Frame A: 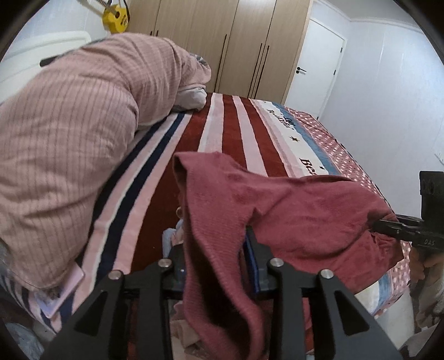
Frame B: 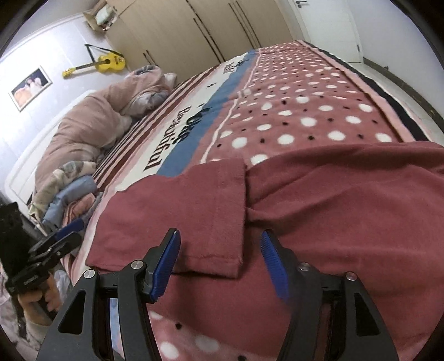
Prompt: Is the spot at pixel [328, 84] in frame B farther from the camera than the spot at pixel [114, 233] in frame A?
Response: No.

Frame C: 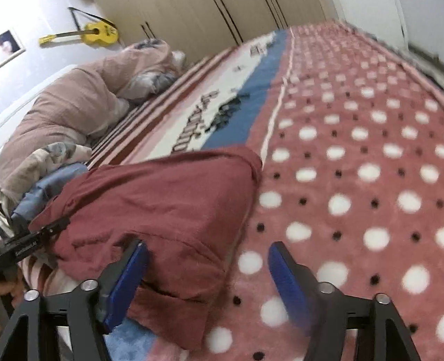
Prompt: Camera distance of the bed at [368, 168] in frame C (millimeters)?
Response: 154

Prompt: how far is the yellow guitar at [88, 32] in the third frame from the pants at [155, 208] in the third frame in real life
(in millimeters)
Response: 2504

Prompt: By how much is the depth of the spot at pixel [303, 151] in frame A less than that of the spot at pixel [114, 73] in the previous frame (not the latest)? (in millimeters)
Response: 980

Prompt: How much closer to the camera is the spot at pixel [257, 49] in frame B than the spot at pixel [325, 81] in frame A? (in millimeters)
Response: 1313

